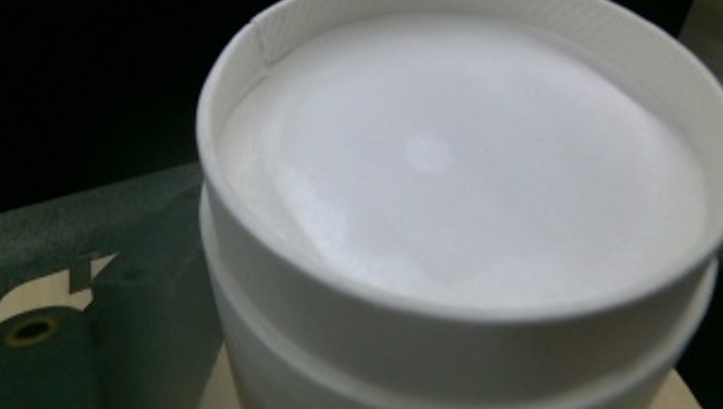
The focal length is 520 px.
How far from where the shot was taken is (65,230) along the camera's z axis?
5.333 ft

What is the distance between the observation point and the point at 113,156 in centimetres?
136.6

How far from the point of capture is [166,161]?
56.03 inches

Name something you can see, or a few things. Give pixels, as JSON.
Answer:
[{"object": "top cup", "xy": [463, 166]}]

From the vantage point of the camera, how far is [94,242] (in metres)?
1.588

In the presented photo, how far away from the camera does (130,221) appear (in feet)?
5.390

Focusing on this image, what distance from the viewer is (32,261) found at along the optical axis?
1.542 m

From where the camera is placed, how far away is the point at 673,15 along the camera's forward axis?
1.258 metres
